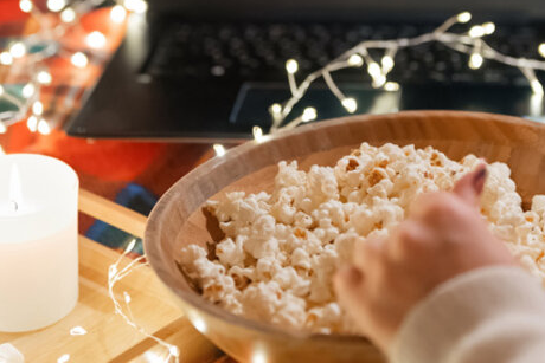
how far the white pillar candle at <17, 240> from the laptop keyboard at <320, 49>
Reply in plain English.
Straight-line distance, the white pillar candle at <17, 240> to the laptop keyboard at <320, 49>: 436 mm.
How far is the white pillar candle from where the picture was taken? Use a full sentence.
Relative to the camera, the white pillar candle sits at a depth of 890 mm.
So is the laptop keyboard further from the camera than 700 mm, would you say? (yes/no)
yes
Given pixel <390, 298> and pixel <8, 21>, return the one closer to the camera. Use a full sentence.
The nearer to the camera, of pixel <390, 298> and pixel <8, 21>, is pixel <390, 298>.
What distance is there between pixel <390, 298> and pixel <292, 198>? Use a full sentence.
A string stretched from pixel <390, 298> to pixel <292, 198> would measure 178 mm.
